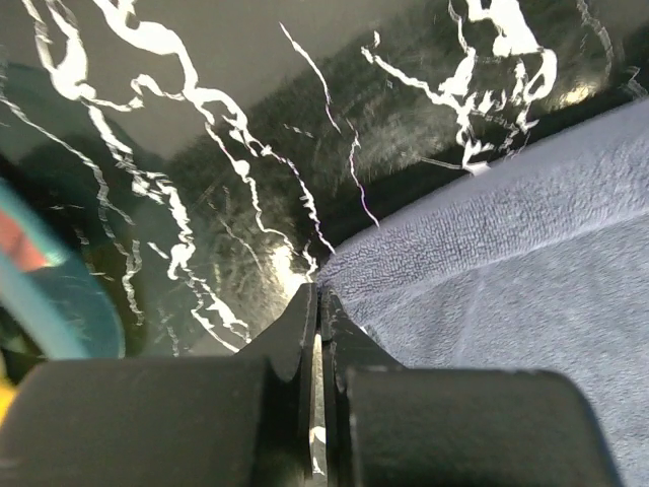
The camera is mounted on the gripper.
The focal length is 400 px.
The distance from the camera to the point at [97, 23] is 0.182 m.
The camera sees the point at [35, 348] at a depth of 0.222 m.
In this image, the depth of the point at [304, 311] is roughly 0.114 m.
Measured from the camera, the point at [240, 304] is 0.215 m away.
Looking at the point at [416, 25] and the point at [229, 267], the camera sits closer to the point at [416, 25].
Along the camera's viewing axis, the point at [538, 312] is 0.209 m out.
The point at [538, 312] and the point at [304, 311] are 0.154 m apart.
